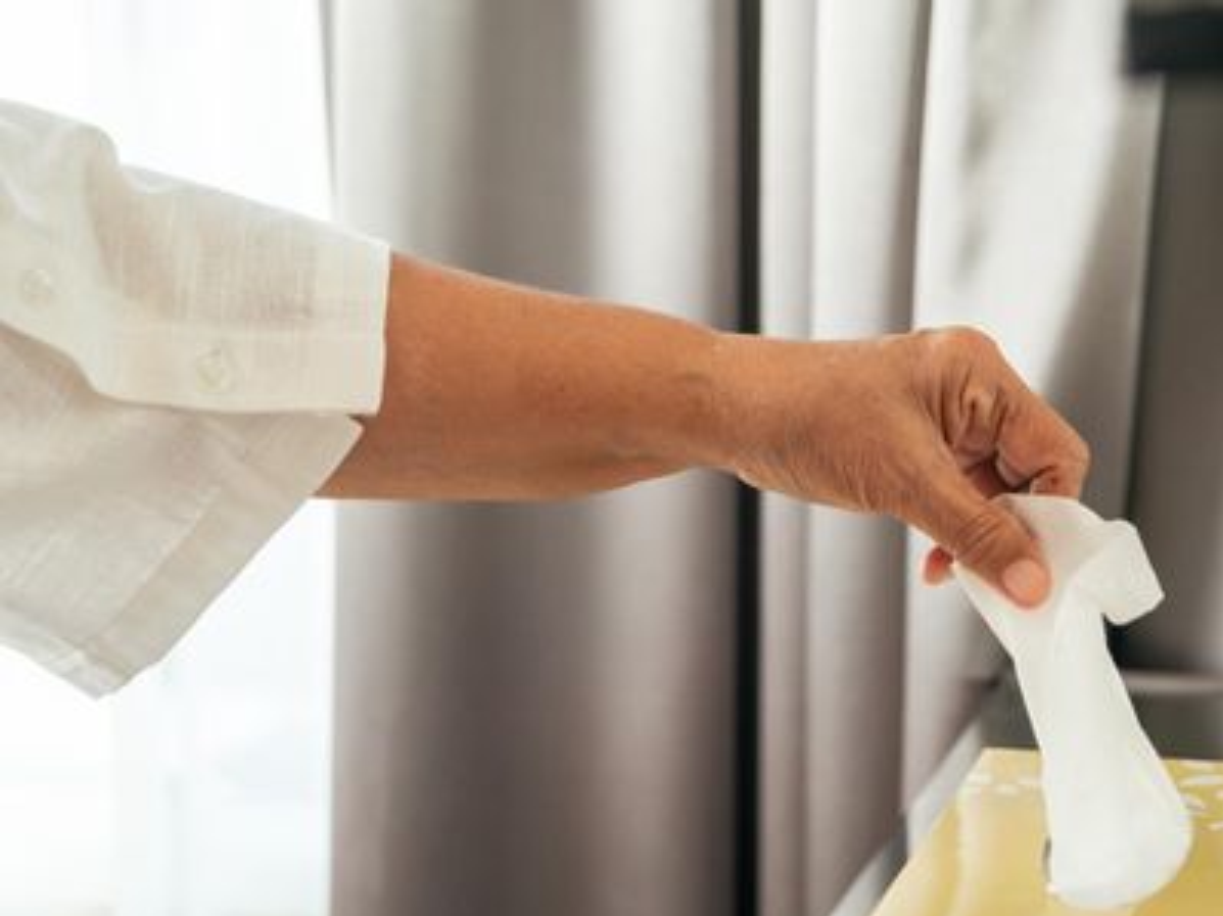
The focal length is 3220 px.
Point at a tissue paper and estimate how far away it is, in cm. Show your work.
Pixel: (1089, 709)
Opposite edges: (1052, 497), (1120, 905)
Size in the image = √((1120 − 1052)² + (905 − 497)²) = 414 px
Actual size ≈ 15.5 cm
Distance from the camera = focal length × actual size ÷ size in the image = 3220 × 15.5 ÷ 414 = 120.6 cm
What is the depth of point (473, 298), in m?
1.329
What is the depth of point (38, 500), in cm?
123.5
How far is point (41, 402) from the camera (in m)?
1.226
